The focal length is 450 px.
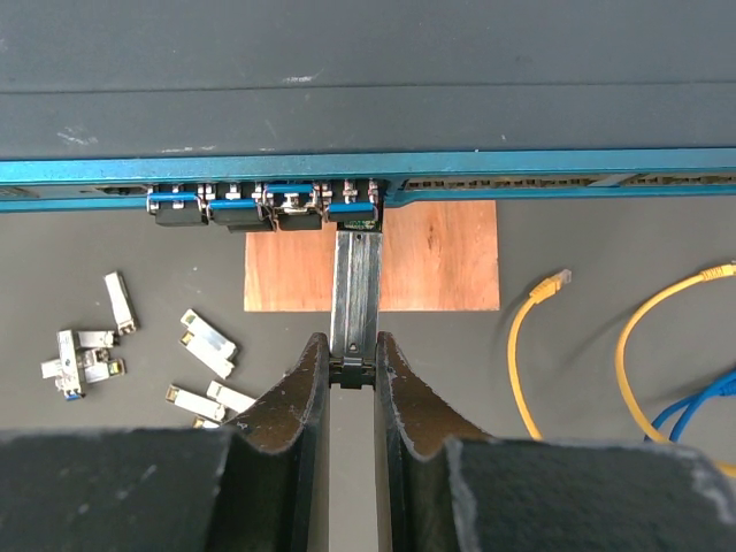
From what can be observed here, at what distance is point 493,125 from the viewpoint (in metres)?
0.105

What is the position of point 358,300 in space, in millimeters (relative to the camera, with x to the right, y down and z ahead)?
(-3, 6, 132)

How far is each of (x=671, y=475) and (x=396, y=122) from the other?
8.9 cm

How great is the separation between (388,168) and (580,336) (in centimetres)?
35.3

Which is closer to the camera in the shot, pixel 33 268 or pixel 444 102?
pixel 444 102

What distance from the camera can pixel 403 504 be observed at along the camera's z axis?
5.6 centimetres

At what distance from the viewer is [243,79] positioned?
0.341 ft

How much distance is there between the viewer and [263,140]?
10.3cm

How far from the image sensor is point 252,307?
1.282 feet

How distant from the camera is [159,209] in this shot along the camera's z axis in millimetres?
113

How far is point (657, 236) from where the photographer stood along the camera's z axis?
0.405 metres

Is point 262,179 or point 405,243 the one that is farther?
point 405,243

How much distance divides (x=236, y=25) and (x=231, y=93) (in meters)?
0.016

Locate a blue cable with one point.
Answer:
[690,408]

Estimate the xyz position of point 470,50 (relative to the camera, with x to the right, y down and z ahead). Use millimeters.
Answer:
(24, -54, 106)

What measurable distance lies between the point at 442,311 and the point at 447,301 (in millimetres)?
12

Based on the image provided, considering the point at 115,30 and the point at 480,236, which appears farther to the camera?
the point at 480,236

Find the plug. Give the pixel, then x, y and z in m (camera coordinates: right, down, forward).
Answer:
(354, 282), at (-0.004, 0.001, 0.132)

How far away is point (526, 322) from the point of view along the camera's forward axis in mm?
398
